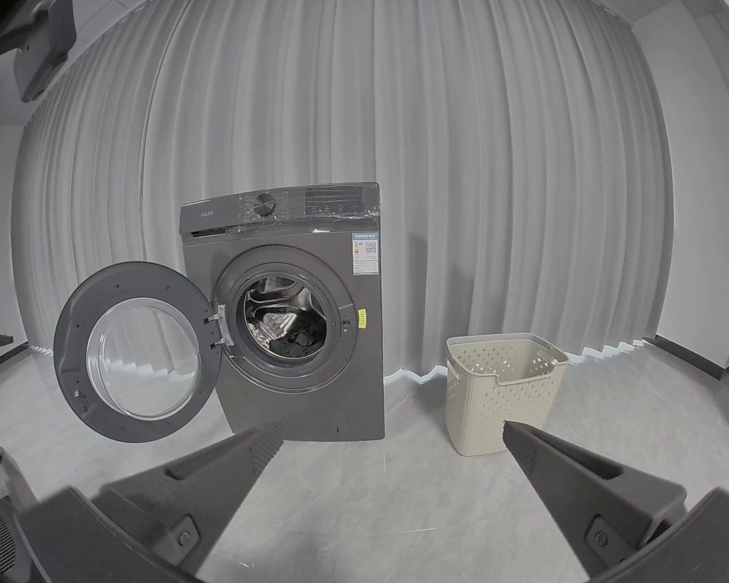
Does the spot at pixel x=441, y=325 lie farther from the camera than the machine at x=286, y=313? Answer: yes
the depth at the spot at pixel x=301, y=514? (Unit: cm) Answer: It's 48.0 cm away.
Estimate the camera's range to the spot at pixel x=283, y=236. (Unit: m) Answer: The depth is 0.599 m.
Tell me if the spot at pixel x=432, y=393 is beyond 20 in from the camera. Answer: yes
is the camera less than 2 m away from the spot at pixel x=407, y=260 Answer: yes
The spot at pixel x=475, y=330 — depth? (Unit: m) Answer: The spot at pixel x=475, y=330 sits about 1.069 m away.
